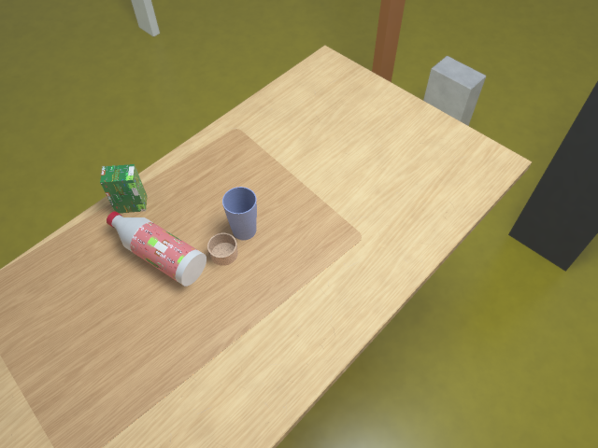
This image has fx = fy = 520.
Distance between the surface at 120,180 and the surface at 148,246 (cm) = 14.9
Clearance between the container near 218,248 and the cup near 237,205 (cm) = 1.2
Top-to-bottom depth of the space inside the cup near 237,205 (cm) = 9.4
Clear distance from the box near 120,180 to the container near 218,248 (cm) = 17.6
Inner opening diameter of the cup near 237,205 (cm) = 6.1
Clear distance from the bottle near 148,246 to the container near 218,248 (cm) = 1.1
